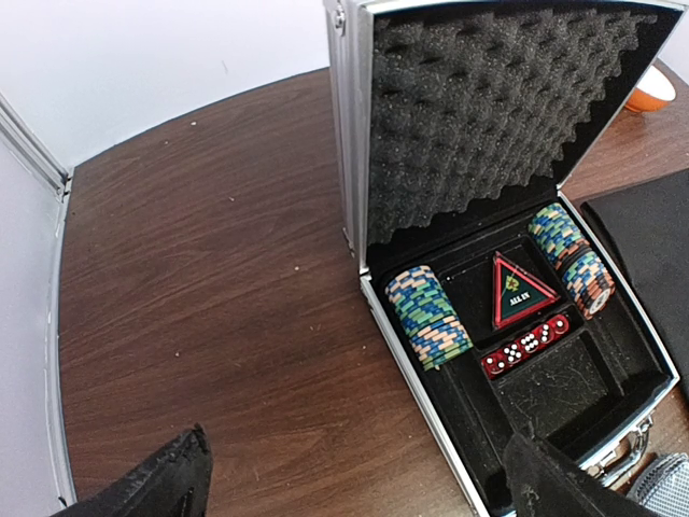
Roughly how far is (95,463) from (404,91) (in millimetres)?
371

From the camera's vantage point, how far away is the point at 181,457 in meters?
0.08

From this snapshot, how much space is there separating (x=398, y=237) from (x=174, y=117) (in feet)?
1.23

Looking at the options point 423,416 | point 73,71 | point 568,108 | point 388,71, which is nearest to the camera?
point 388,71

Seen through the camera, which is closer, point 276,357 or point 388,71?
point 388,71

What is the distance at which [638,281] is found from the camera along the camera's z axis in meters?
0.27

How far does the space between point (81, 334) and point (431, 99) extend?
1.229 ft

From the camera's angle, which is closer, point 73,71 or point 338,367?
point 338,367

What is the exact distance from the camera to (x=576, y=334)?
0.25 m

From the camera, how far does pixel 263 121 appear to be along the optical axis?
0.40m

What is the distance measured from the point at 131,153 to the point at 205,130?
0.365 ft

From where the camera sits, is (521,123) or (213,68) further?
(213,68)

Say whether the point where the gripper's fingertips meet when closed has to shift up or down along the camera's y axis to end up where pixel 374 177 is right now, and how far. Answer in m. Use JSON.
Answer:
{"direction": "up", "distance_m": 0.100}

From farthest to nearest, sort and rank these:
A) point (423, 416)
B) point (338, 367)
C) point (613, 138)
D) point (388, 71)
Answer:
point (613, 138)
point (338, 367)
point (423, 416)
point (388, 71)

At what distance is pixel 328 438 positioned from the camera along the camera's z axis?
247mm

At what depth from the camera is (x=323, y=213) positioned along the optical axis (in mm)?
335

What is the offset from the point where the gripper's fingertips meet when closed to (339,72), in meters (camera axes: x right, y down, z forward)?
(-0.006, -0.120, 0.020)

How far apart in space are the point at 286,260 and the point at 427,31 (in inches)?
9.28

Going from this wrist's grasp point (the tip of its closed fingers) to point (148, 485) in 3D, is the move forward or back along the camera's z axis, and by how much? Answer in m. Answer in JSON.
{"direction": "back", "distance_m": 0.032}

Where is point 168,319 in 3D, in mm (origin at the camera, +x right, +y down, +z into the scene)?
(-168, 46, 296)

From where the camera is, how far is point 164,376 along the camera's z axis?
0.896ft

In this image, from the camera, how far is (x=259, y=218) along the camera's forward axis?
33.8cm

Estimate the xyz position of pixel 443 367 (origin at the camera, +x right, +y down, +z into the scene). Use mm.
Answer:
(67, 75, 260)

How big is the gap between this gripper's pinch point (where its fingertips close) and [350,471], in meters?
0.17

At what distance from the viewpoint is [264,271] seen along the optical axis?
311 millimetres

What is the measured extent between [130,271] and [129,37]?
11.12 inches

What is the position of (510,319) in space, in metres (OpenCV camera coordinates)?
(0.123, 0.040, 0.266)
